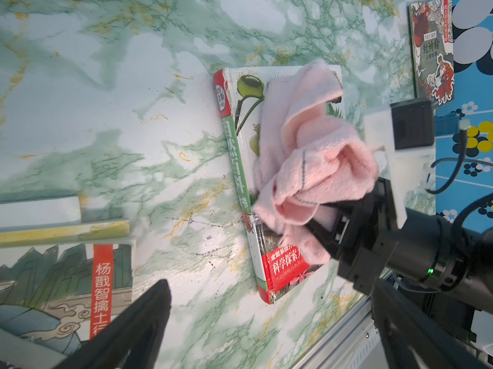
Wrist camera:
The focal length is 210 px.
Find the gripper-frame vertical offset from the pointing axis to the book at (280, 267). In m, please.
The gripper's vertical error to the book at (280, 267), expressed in its own frame, is 0.121 m down.

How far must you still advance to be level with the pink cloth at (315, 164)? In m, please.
Only counting the approach direction, the pink cloth at (315, 164) is forward of the fingertip plane by 0.093 m.

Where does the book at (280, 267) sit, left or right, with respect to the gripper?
The book at (280, 267) is positioned to the gripper's right.

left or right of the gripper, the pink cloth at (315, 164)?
To center on the pink cloth at (315, 164), the arm must translate right.

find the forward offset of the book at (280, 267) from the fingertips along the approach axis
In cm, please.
Ignoring sideways offset, the book at (280, 267) is ahead of the fingertips along the approach axis by 11.4 cm.

